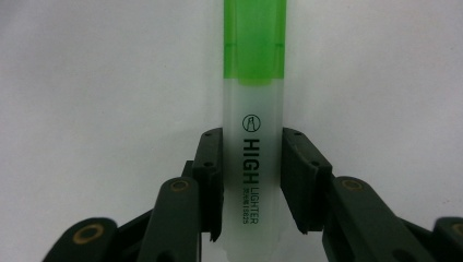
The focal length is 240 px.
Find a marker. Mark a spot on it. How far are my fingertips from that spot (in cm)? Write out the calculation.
Where the fingertips would meet: pixel (251, 146), depth ≈ 11.4 cm
Marker: pixel (254, 18), depth ≈ 7.7 cm
Ahead = object depth − fingertip depth = 7.7 − 11.4 = -3.7 cm
Right of the fingertips ≈ -0.2 cm
Down from the fingertips ≈ -4.5 cm
Straight-line distance = √(ahead² + right² + down²) = √((-3.7)² + (-0.2)² + (-4.5)²) = 5.8 cm
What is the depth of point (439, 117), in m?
0.113
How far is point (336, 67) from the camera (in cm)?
10.8
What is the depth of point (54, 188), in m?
0.116
